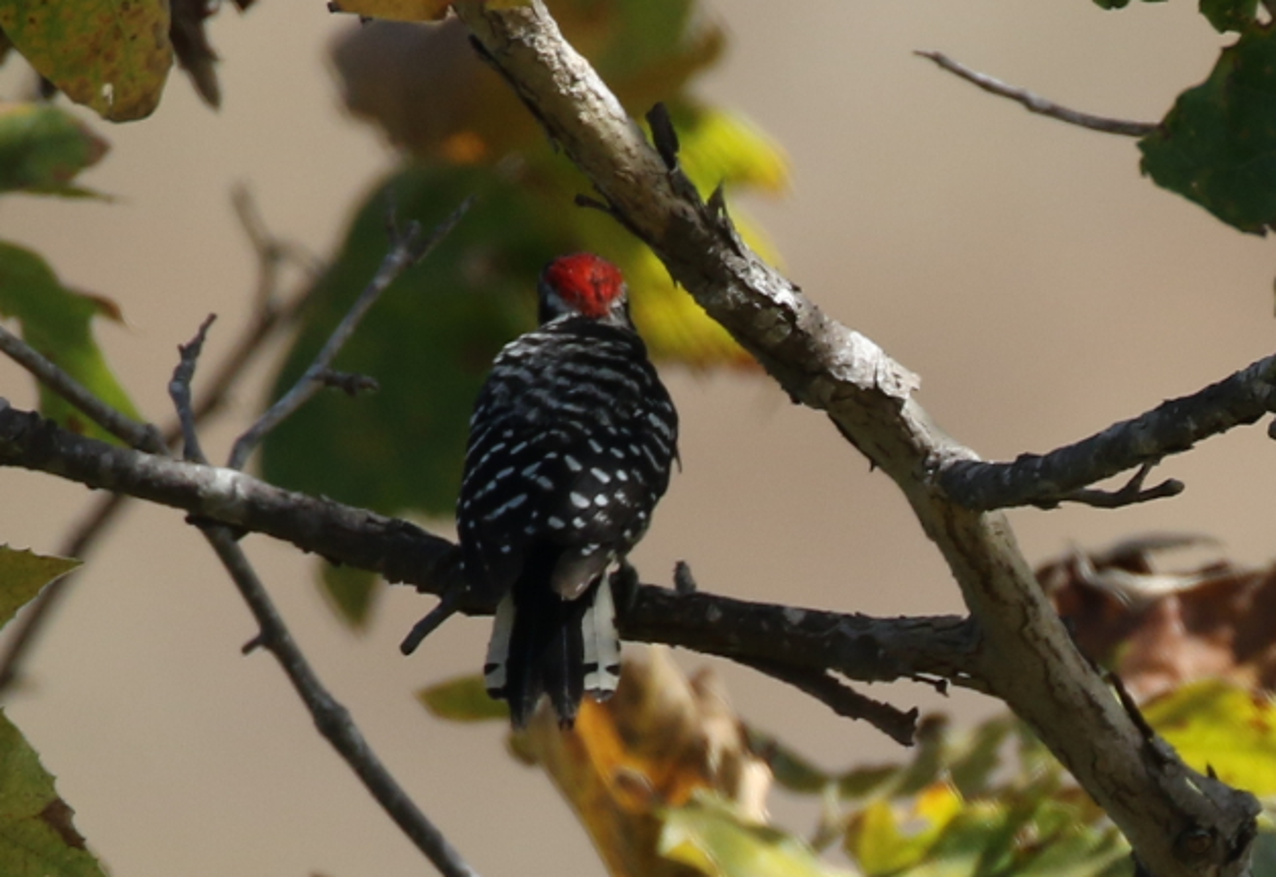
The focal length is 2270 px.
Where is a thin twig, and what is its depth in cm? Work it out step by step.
Position in the image: (344, 328)
Endpoints: (230, 466), (467, 198)
Apparent size = √((467 − 230)² + (466 − 198)²) = 358 px
True size ≈ 12.3 cm
Distance from the camera = focal length × true size / apparent size = 2270 × 12.3 / 358 = 78.0 cm
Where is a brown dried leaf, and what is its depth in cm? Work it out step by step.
Position in the image: (430, 92)
Endpoints: (336, 41), (528, 141)
Apparent size = √((528 − 336)² + (141 − 41)²) = 216 px
True size ≈ 8.3 cm
Distance from the camera = focal length × true size / apparent size = 2270 × 8.3 / 216 = 87.2 cm
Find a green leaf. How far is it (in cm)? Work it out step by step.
Position in the image: (414, 342)
Endpoints: (336, 497), (499, 180)
Apparent size = √((499 − 336)² + (497 − 180)²) = 356 px
True size ≈ 13.8 cm
Distance from the camera = focal length × true size / apparent size = 2270 × 13.8 / 356 = 88.0 cm
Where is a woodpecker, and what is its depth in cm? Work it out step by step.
Position in the image: (562, 489)
Endpoints: (522, 725), (591, 257)
Apparent size = √((591 − 522)² + (725 − 257)²) = 473 px
True size ≈ 16.9 cm
Distance from the camera = focal length × true size / apparent size = 2270 × 16.9 / 473 = 81.1 cm
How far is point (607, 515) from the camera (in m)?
0.792
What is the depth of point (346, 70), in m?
0.906
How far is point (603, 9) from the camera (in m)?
0.843
